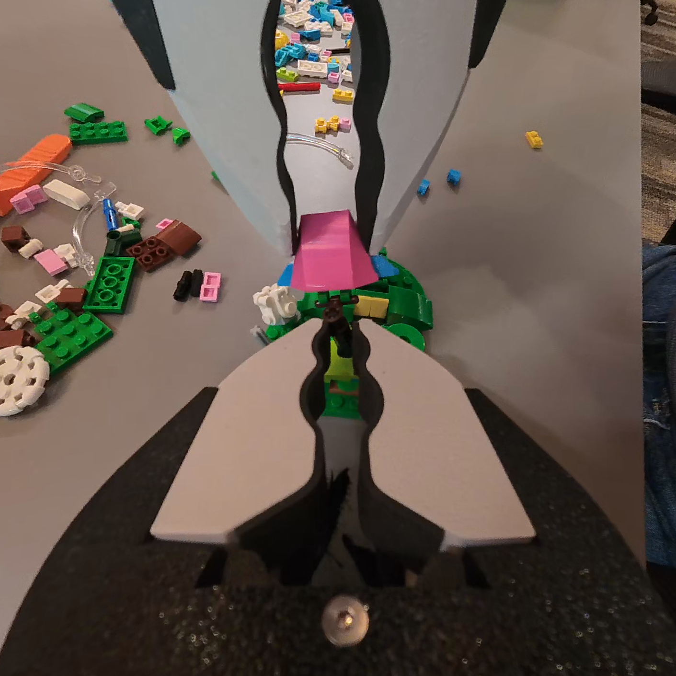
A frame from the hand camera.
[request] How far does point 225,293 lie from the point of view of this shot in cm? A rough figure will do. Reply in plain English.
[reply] The camera sees point 225,293 at a depth of 20cm.
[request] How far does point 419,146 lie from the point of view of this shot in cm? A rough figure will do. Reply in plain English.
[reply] The camera sees point 419,146 at a depth of 11cm.
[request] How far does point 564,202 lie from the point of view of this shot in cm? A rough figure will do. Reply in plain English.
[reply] The camera sees point 564,202 at a depth of 27cm.
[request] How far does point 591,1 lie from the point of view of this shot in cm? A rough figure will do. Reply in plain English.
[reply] The camera sees point 591,1 at a depth of 51cm.
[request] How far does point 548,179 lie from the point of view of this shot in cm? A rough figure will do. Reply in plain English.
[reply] The camera sees point 548,179 at a depth of 28cm.
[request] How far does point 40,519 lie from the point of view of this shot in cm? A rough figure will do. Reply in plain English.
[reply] The camera sees point 40,519 at a depth of 13cm.
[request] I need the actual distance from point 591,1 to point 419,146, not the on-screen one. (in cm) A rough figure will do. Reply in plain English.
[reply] Point 591,1 and point 419,146 are 63cm apart.
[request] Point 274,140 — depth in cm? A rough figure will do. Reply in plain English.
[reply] Looking through the camera, point 274,140 is about 10cm away.
